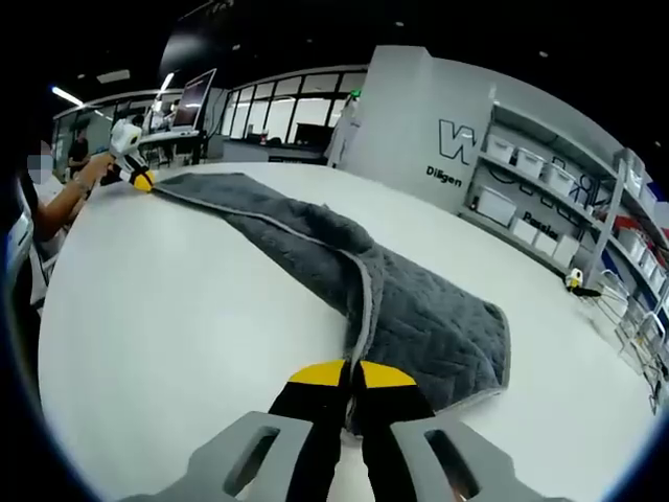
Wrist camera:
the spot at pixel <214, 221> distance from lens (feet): 1.0
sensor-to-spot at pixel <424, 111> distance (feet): 7.0
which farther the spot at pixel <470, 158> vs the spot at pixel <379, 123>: spot at pixel <379, 123>
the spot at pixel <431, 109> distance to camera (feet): 6.8
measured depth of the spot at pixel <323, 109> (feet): 11.3
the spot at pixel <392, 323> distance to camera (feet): 0.6
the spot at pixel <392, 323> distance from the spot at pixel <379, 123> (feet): 9.5
